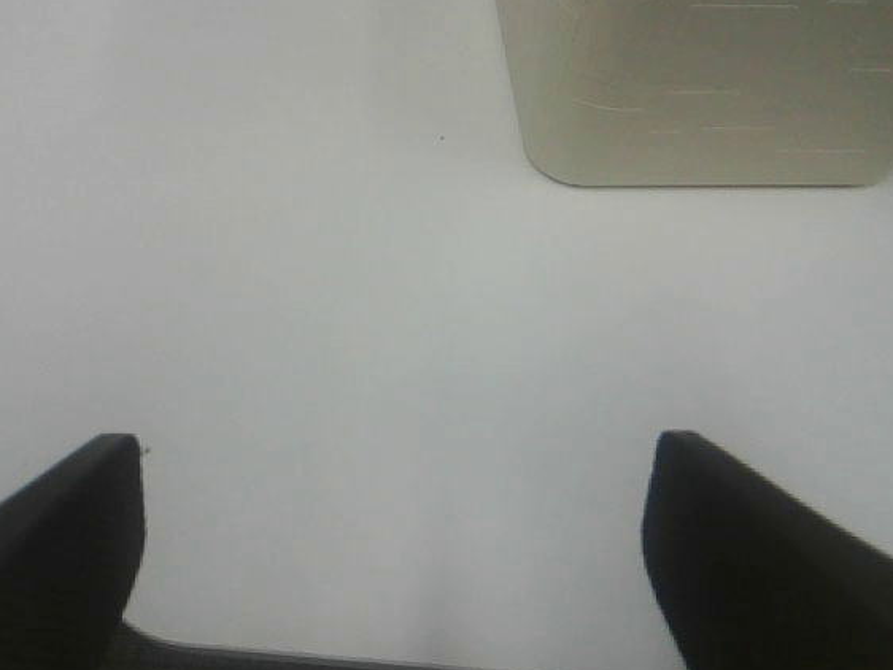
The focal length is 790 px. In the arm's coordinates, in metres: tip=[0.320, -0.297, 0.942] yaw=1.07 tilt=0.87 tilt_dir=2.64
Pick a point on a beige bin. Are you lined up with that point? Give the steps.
Beige bin: at (696, 73)
Where the gripper would land if it went straight down: (375, 630)
Offset right in the image ≈ 0.129 m
Offset up in the image ≈ 0.202 m
Image right, in the arm's axes = (cos(yaw), sin(yaw)) = (cos(1.07), sin(1.07)) = (0.480, 0.877)
Image up, in the arm's axes = (-sin(yaw), cos(yaw)) = (-0.877, 0.480)
Move = offset right · image right + offset up · image up = 0.129 · (0.480, 0.877) + 0.202 · (-0.877, 0.480) = (-0.115, 0.210) m
Goal = tip + move = (0.320, -0.297) + (-0.115, 0.210) = (0.205, -0.087) m
Distance to move = √((-0.115)² + 0.210²) = 0.239 m
Lined up (within 0.02 m)? 0.239 ≥ 0.02, so no
